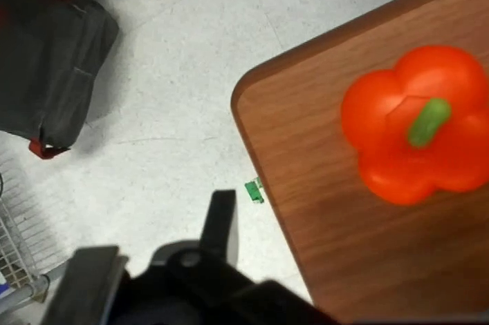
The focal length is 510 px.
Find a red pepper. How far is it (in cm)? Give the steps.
Position in the image: (422, 126)
Opposite edges: (399, 60), (446, 190)
Size in the image = √((446 − 399)² + (190 − 60)²) = 138 px
True size ≈ 4.1 cm
Distance = focal length × true size / size in the image = 510 × 4.1 / 138 = 15.2 cm
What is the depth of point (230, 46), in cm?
100.4
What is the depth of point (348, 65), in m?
0.21
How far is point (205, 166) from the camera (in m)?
1.07
